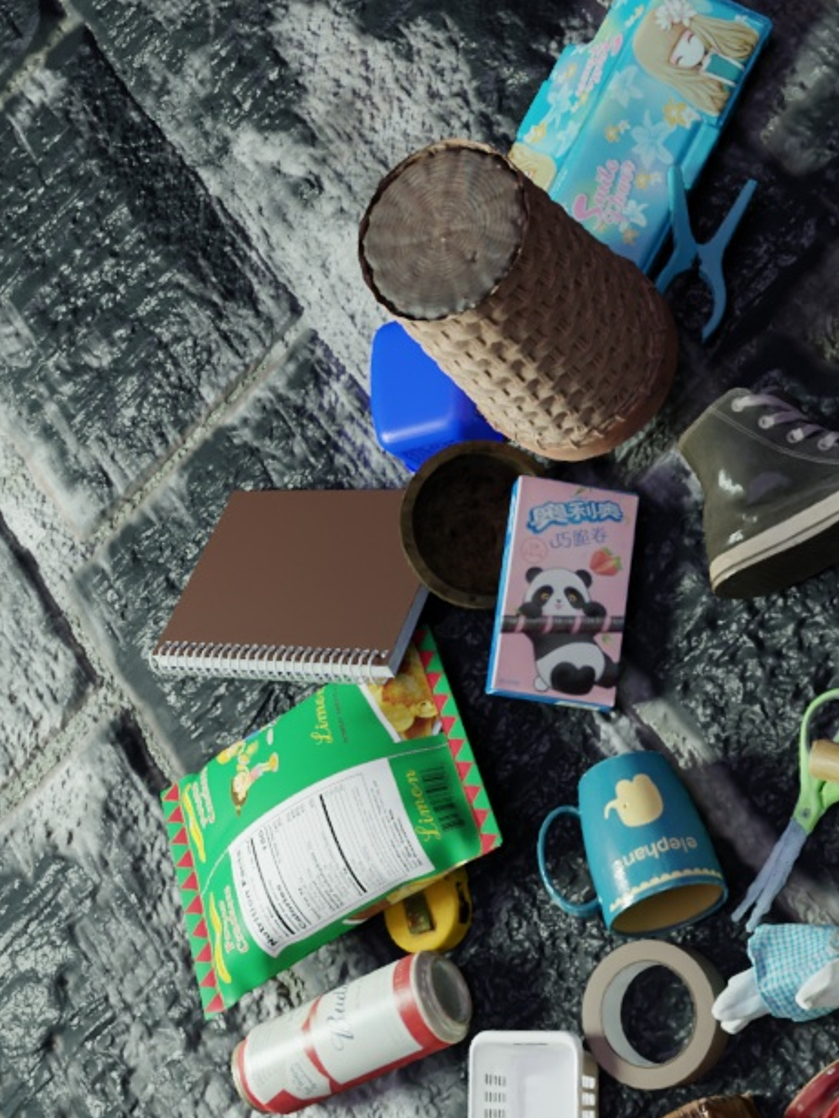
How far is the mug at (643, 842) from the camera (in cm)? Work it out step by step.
Endpoints: (537, 866), (721, 867)
Actual span: about 12.0 cm
Span in the image = sqrt((721 - 537)^2 + (867 - 866)^2) = 184 px
Focal length: about 1670 px
Depth = focal length * actual span / span in the image = 1670 * 12.0 / 184 = 108.9 cm
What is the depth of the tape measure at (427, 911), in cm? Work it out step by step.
Endpoints: (392, 939), (471, 897)
Actual span: about 6.3 cm
Span in the image = sqrt((471 - 392)^2 + (939 - 897)^2) = 89 px
Depth = focal length * actual span / span in the image = 1670 * 6.3 / 89 = 118.2 cm
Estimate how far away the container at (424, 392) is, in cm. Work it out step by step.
Endpoints: (387, 322), (499, 440)
Actual span: about 12.3 cm
Span in the image = sqrt((499 - 387)^2 + (440 - 322)^2) = 163 px
Depth = focal length * actual span / span in the image = 1670 * 12.3 / 163 = 126.0 cm
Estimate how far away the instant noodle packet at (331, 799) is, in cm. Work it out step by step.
Endpoints: (428, 630), (208, 1012)
Actual span: about 31.5 cm
Span in the image = sqrt((428 - 208)^2 + (1012 - 630)^2) = 441 px
Depth = focal length * actual span / span in the image = 1670 * 31.5 / 441 = 119.3 cm
